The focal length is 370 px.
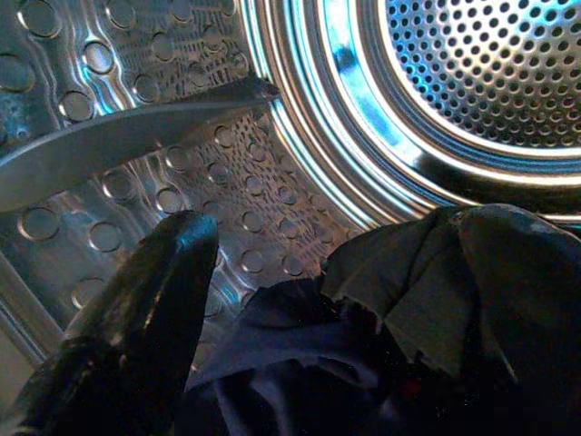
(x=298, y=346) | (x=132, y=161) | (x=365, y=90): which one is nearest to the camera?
(x=298, y=346)

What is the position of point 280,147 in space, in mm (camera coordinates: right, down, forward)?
(-13, -80, 439)

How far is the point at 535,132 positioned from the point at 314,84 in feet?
0.795

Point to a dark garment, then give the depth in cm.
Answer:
(300, 364), 19.4 cm

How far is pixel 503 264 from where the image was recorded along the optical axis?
0.083 meters

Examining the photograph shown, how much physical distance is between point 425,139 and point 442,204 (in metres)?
0.080

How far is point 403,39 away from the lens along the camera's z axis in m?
0.410

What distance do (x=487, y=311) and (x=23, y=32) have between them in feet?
0.983

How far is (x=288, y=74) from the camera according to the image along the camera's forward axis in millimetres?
433

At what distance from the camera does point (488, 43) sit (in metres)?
0.369

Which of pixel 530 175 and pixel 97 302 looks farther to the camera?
pixel 530 175

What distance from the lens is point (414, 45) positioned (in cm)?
40.8

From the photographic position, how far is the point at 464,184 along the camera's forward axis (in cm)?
41.9

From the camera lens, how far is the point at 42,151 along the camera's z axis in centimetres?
19.8

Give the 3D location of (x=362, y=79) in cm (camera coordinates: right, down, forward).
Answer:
(8.5, -16.0, 43.6)

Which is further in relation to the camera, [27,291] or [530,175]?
[530,175]

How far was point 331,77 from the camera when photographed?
0.436 metres
